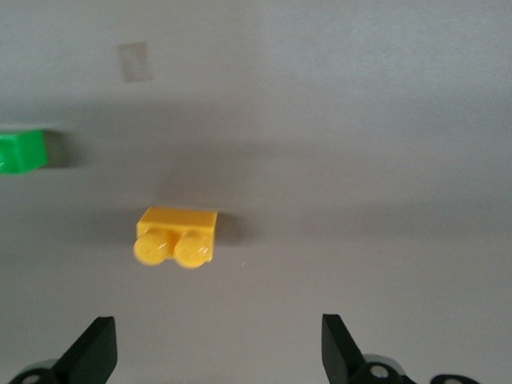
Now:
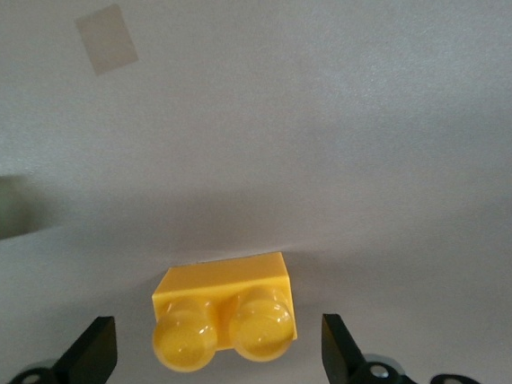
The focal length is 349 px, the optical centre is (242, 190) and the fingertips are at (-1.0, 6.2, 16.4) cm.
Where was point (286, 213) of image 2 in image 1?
[225, 190]
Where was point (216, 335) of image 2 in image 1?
[168, 249]
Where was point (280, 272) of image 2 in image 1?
[210, 224]
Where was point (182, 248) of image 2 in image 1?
[159, 196]
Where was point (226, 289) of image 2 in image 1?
[177, 227]
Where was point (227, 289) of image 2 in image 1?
[178, 227]
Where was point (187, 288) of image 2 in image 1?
[157, 222]
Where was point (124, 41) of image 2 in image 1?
[146, 66]
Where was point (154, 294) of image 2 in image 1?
[138, 222]
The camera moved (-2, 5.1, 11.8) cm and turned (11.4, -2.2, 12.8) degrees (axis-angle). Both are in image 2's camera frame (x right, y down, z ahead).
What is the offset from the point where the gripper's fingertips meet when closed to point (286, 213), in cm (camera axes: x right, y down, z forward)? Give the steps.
Same point in image 1: (225, 190)
Lens distortion: small
With the camera's turn undone = (225, 190) rotated by (-11.4, 2.2, -12.8) degrees = (246, 262)
Parallax in y = 262 - 213 = 49 px
Pixels from centre = 262 - 190 = 72 px
Depth = (focal length × move down - pixels from centre × move ahead) / parallax = (349 × 5.1 - 72 × 11.8) / 49 = (1779.9 - 849.6) / 49 = 930.3 / 49 = 19.0 cm
Right of the camera = (x - centre x) × depth / focal length = (286 - 242) × 19.0 / 349 = 2.4 cm
Down from the camera = (y - centre y) × depth / focal length = (213 - 190) × 19.0 / 349 = 1.3 cm
From the fingertips = (right, down, depth) - fingertips = (2.4, 1.3, 19.0) - (-1.0, 6.2, 16.4) = (3.4, -4.9, 2.6) cm
Would the fingertips close on that exact spot? no
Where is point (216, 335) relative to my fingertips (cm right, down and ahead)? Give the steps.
Same point in image 1: (168, 249)
Lens distortion: small
With the camera's turn undone = (168, 249) rotated by (-11.4, 2.2, -12.8) degrees = (201, 337)
Parallax in x = 201 - 216 = -15 px
Pixels from centre = 201 - 242 = -41 px
Depth = (focal length × move right - pixels from centre × move ahead) / parallax = (349 × (-2) - (-41) × 11.8) / (-15) = (-698 - (-483.8)) / (-15) = -214.2 / (-15) = 14.3 cm
Right of the camera = (x - centre x) × depth / focal length = (216 - 242) × 14.3 / 349 = -1.1 cm
Down from the camera = (y - centre y) × depth / focal length = (335 - 190) × 14.3 / 349 = 5.9 cm
From the fingertips = (right, down, depth) - fingertips = (-1.1, 5.9, 14.3) - (-1.0, 6.2, 16.4) = (-0.1, -0.3, -2.1) cm
Would the fingertips close on that exact spot? yes
